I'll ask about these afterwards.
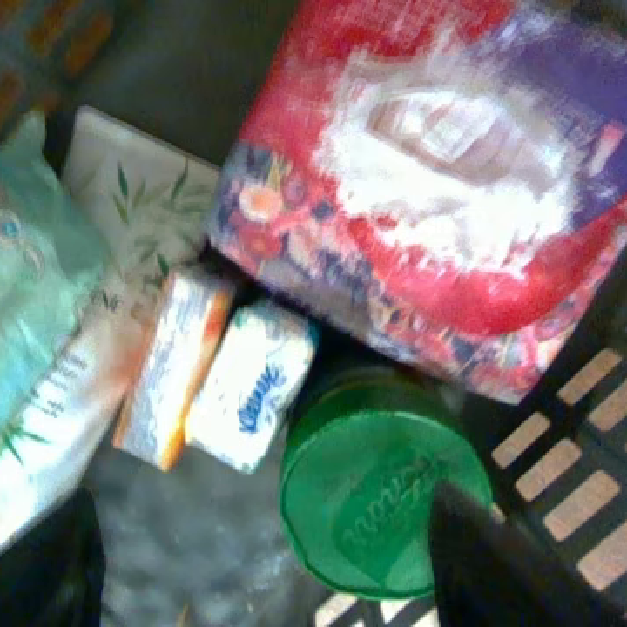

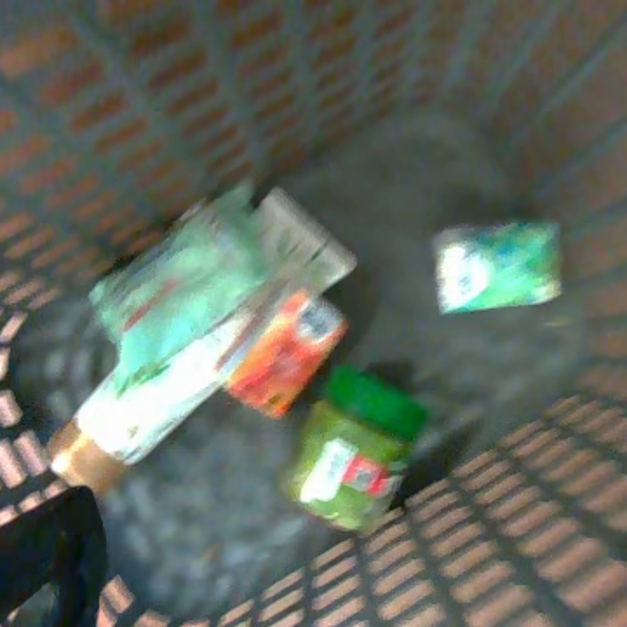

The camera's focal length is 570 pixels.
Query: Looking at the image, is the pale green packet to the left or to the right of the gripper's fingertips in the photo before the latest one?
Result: left
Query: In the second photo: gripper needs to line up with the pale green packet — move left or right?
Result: right
